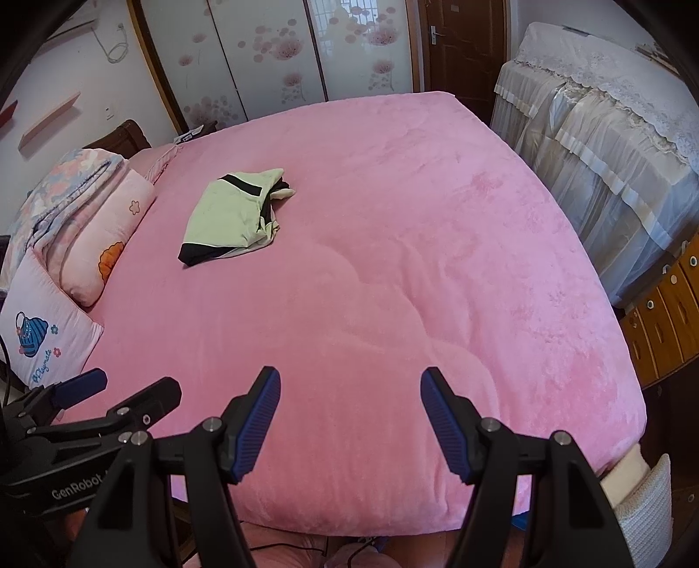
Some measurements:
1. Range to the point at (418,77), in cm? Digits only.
140.7
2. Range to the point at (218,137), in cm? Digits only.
118.7
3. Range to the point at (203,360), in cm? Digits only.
44.0
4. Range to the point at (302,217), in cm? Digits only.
61.1
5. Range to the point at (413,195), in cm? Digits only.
59.2
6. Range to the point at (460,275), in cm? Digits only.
45.4
